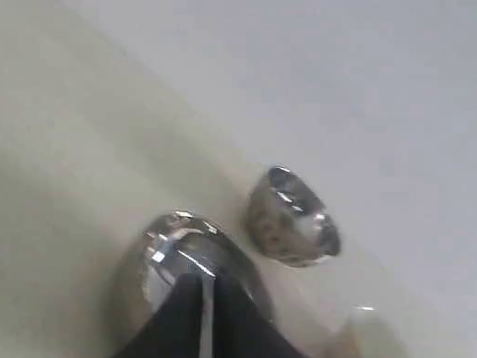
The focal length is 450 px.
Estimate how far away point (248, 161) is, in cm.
69.0
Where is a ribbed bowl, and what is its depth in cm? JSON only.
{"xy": [291, 224], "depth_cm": 51.2}
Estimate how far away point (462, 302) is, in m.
0.82
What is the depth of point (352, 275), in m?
0.70
